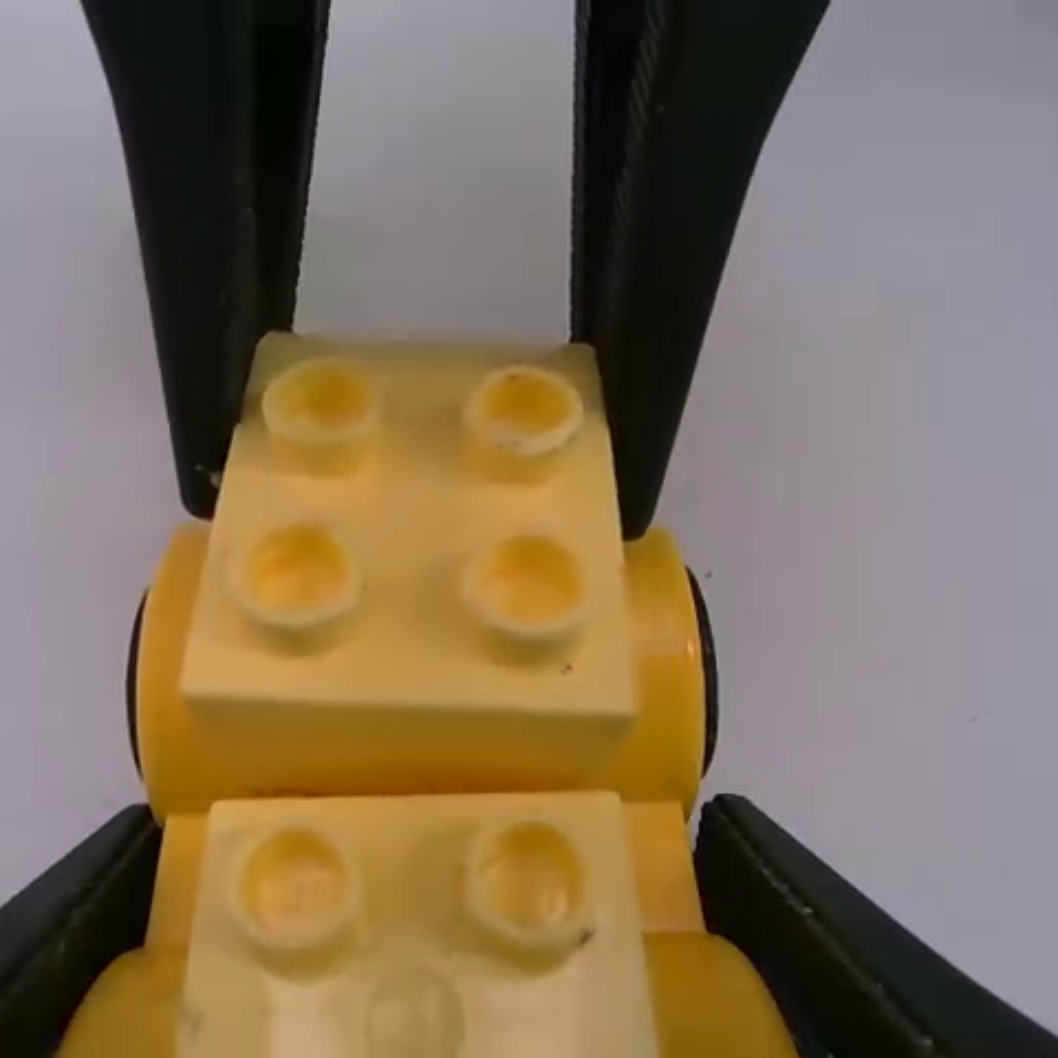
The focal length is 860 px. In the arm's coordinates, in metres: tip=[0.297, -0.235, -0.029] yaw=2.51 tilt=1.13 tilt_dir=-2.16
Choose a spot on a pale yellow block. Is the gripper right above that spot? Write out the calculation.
Pale yellow block: pixel (413, 929)
Spot straight below the gripper: (439, 849)
Offset right in the image ~ 0.000 m
Offset up in the image ~ -0.017 m
Image right, in the arm's axes = (cos(yaw), sin(yaw)) = (cos(2.51), sin(2.51)) = (-0.807, 0.590)
Image up, in the arm's axes = (-sin(yaw), cos(yaw)) = (-0.590, -0.807)
Move = offset right * image right + offset up * image up = 0.000 * (-0.807, 0.590) + (-0.017) * (-0.590, -0.807) = (0.010, 0.014) m
New position = tip + move = (0.297, -0.235) + (0.010, 0.014) = (0.307, -0.221) m
Length of the move = sqrt(0.010**2 + 0.014**2) = 0.017 m
Lined up (within 0.02 m)? 0.017 < 0.02, so yes
